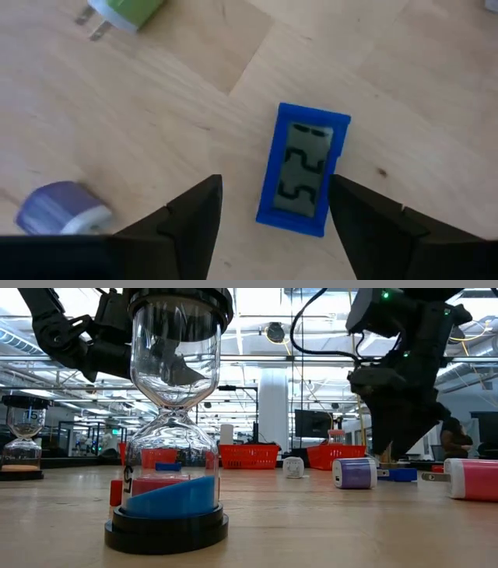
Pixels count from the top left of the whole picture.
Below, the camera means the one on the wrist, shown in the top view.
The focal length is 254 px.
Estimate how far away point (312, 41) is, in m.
0.14
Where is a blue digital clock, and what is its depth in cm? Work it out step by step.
Pixel: (303, 168)
Edge pixels: (290, 229), (315, 108)
Apparent size = √((315 − 290)² + (229 − 108)²) = 124 px
Real size ≈ 6.3 cm
Distance from the camera = focal length × real size ÷ apparent size = 254 × 6.3 ÷ 124 = 12.9 cm
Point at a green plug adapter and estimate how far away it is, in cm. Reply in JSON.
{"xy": [128, 12], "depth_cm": 13.2}
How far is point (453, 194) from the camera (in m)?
0.13
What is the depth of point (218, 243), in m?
0.15
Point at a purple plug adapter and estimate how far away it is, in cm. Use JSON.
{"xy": [56, 210], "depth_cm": 13.5}
